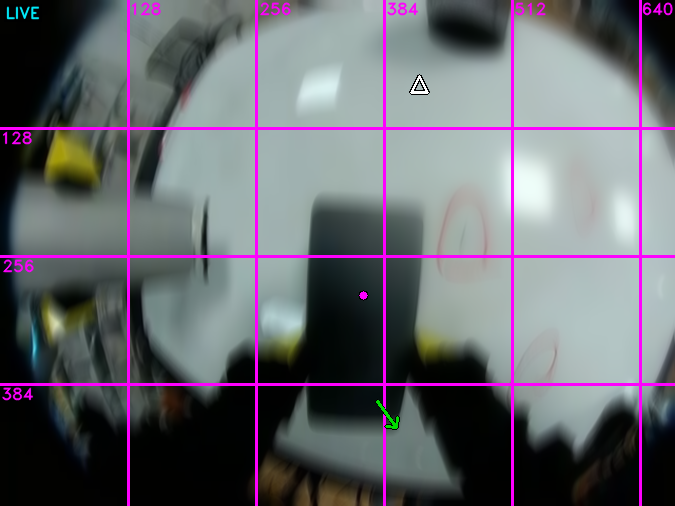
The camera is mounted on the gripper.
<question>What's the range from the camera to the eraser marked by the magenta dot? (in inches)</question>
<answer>Around 3.4 in.</answer>
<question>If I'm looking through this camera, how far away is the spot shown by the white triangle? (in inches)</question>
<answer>Around 5.2 in.</answer>
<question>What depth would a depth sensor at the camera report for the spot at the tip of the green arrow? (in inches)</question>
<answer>Around 5.2 in.</answer>
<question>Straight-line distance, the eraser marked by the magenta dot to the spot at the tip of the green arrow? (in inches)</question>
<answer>Around 5.2 in.</answer>
